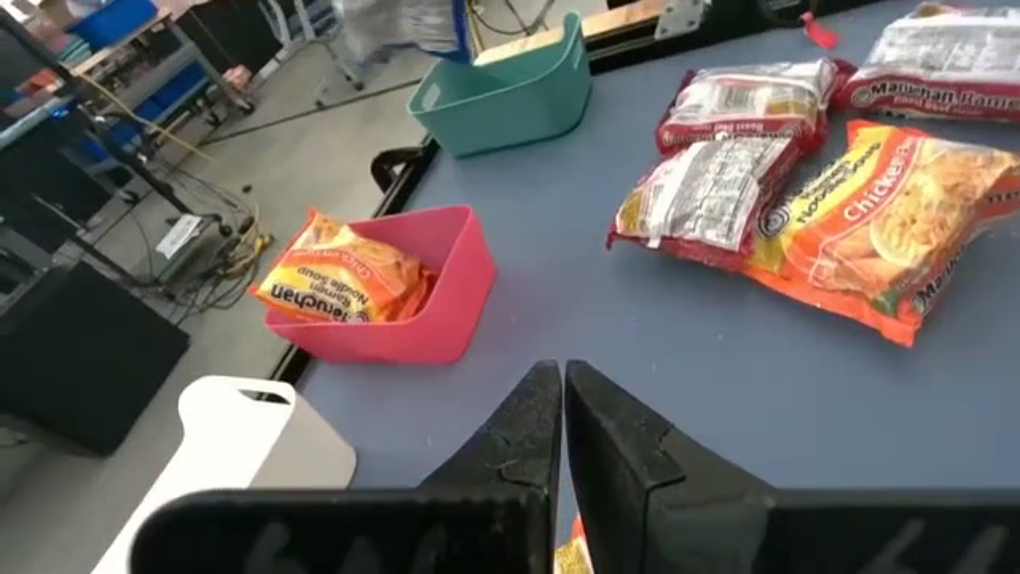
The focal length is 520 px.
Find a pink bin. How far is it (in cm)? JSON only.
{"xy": [437, 233], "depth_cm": 46.8}
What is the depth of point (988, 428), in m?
0.238
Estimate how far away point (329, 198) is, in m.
2.748
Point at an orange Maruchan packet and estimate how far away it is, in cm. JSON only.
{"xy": [863, 239], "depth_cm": 28.1}
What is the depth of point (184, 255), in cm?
282.4
